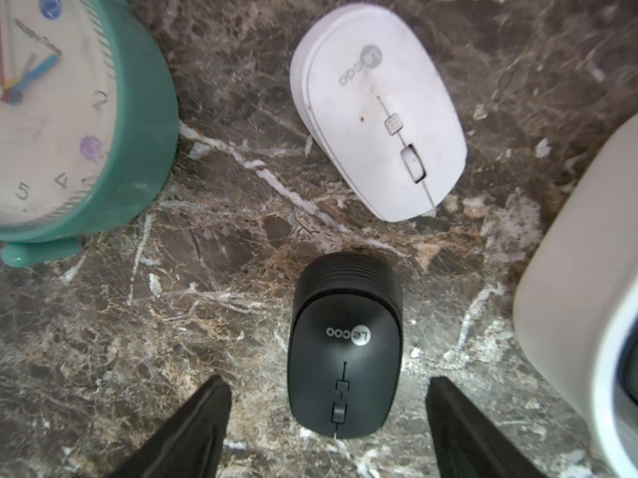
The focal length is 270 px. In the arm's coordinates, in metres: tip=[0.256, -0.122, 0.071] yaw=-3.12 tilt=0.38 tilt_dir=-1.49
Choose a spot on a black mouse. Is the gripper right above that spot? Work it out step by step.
Black mouse: at (345, 341)
Spot straight below the gripper: (329, 347)
Gap right in the image ≈ 0.007 m
Gap up in the image ≈ 0.003 m
Image right, in the arm's axes = (cos(yaw), sin(yaw)) = (cos(-3.12), sin(-3.12)) = (-1.000, -0.022)
Image up, in the arm's axes = (-sin(yaw), cos(yaw)) = (0.022, -1.000)
Move = gap right · image right + gap up · image up = 0.007 · (-1.000, -0.022) + 0.003 · (0.022, -1.000) = (-0.007, -0.003) m
Goal = tip + move = (0.256, -0.122) + (-0.007, -0.003) = (0.249, -0.125) m
Length of the move = √((-0.007)² + (-0.003)²) = 0.008 m
Lined up (within 0.02 m)? 0.008 < 0.02, so yes
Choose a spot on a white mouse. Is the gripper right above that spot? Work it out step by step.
White mouse: at (372, 100)
Spot straight below the gripper: (329, 347)
Gap right in the image ≈ 0.018 m
Gap up in the image ≈ 0.103 m
Image right, in the arm's axes = (cos(yaw), sin(yaw)) = (cos(-3.12), sin(-3.12)) = (-1.000, -0.022)
Image up, in the arm's axes = (-sin(yaw), cos(yaw)) = (0.022, -1.000)
Move = gap right · image right + gap up · image up = 0.018 · (-1.000, -0.022) + 0.103 · (0.022, -1.000) = (-0.016, -0.103) m
Goal = tip + move = (0.256, -0.122) + (-0.016, -0.103) = (0.240, -0.225) m
Length of the move = √((-0.016)² + (-0.103)²) = 0.104 m
Lined up (within 0.02 m)? 0.104 ≥ 0.02, so no
